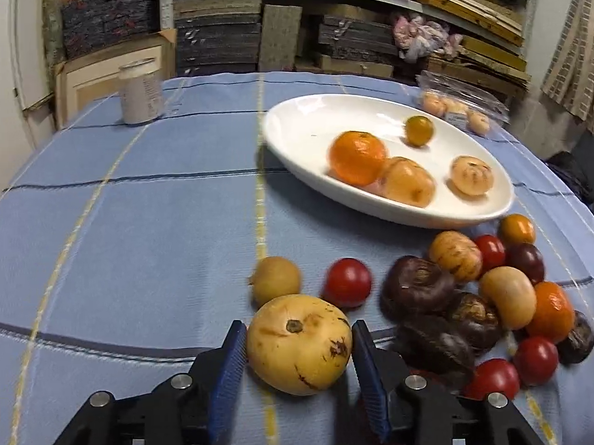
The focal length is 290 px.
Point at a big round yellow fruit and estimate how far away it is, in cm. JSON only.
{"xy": [299, 343], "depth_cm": 10.5}
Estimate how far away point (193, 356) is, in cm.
13.2
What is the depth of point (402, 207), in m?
0.165
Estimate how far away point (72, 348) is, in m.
0.121
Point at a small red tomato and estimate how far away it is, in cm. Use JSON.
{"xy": [347, 283], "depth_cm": 14.7}
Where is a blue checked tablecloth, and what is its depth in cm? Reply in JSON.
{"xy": [136, 241], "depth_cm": 18.0}
